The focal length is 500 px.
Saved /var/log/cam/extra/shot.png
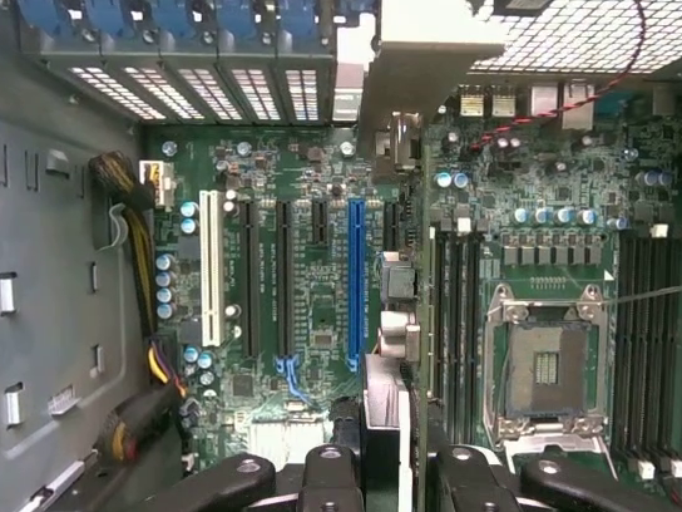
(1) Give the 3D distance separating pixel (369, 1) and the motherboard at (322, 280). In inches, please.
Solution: 6.2 inches
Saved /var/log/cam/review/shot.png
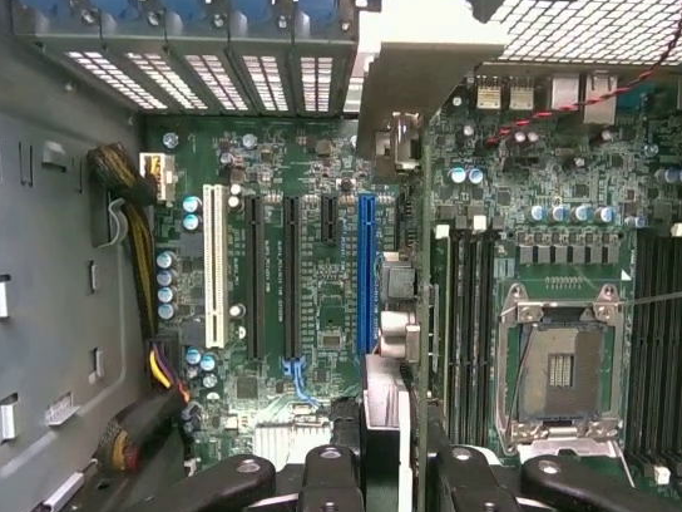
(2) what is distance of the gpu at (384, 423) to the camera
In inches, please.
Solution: 4.6 inches
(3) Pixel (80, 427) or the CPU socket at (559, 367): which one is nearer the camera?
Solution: pixel (80, 427)
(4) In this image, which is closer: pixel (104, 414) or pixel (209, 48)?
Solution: pixel (209, 48)
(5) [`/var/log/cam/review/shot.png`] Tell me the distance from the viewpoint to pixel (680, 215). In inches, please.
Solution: 10.9 inches
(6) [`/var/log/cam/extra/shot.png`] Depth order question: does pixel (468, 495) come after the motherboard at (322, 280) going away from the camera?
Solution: no
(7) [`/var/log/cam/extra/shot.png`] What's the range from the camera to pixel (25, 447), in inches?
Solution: 6.8 inches
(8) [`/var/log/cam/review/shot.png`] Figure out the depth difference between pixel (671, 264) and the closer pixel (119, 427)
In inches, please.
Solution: 2.9 inches
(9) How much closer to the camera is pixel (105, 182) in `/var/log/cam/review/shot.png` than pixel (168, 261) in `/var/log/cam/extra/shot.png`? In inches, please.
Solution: 3.0 inches
